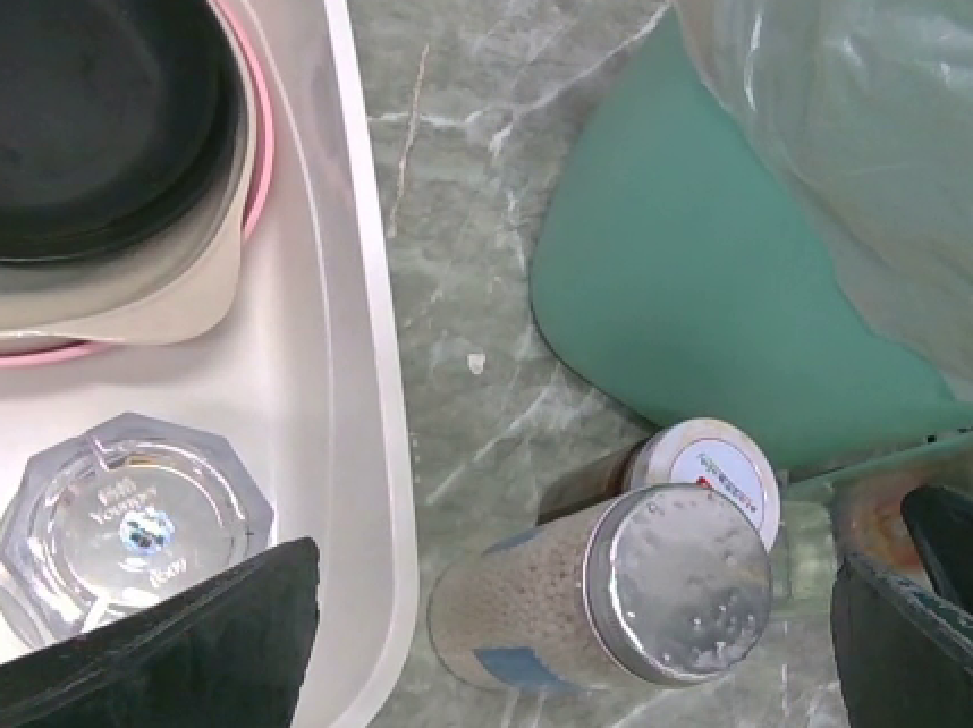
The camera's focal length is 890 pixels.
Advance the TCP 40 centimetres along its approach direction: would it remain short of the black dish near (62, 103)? no
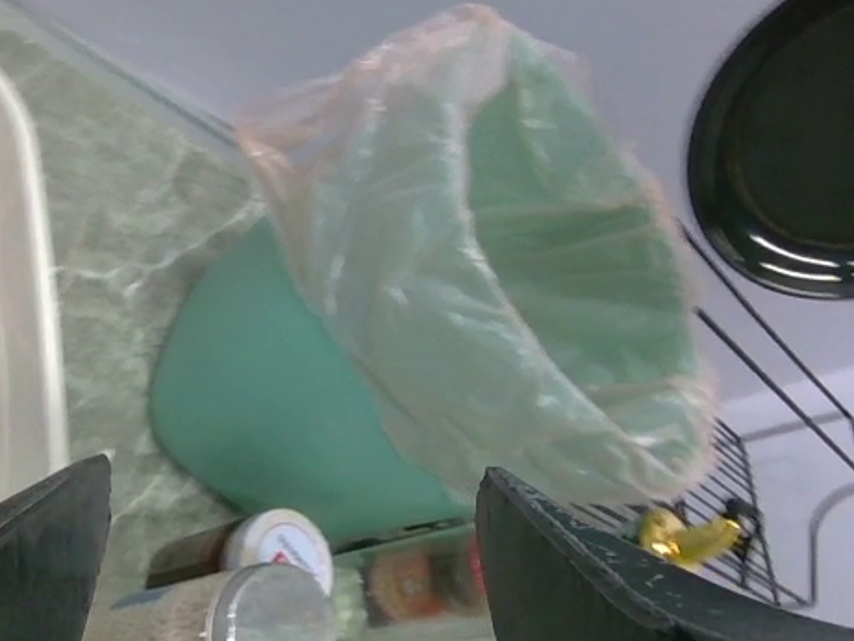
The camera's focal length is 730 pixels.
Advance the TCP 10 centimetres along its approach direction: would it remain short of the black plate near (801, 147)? yes
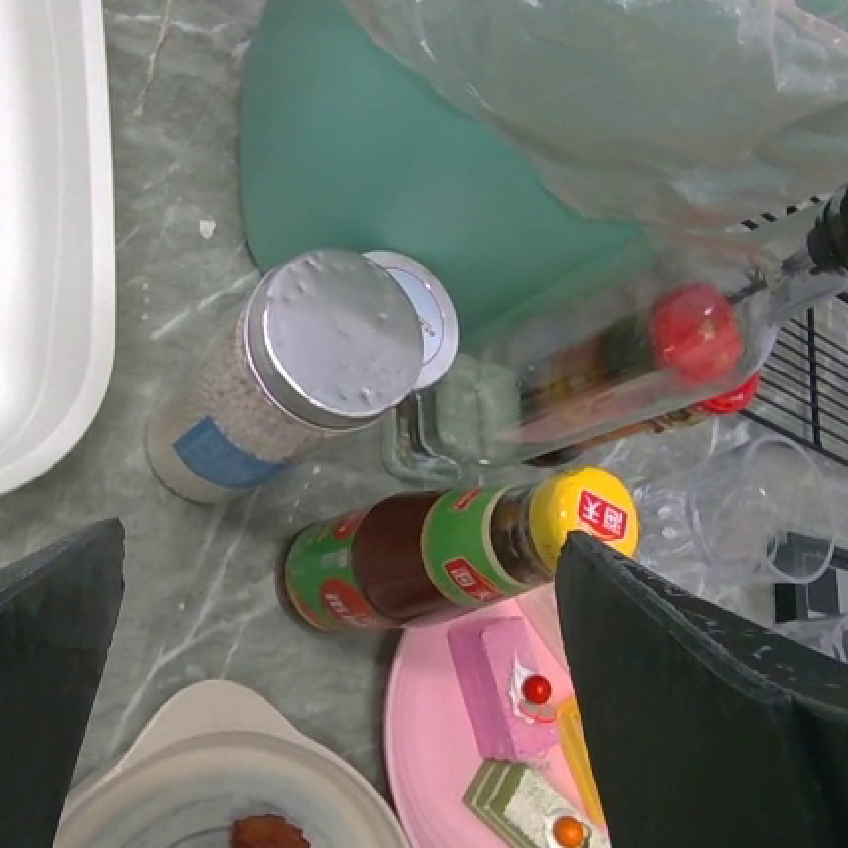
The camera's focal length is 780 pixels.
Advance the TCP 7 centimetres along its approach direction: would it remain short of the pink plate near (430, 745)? no
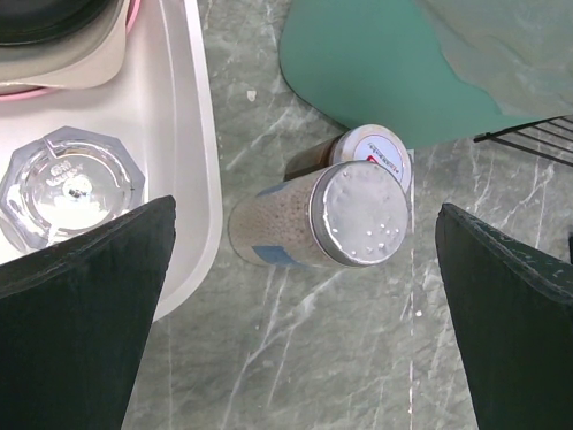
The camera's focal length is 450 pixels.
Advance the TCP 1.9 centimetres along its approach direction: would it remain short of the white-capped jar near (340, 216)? yes
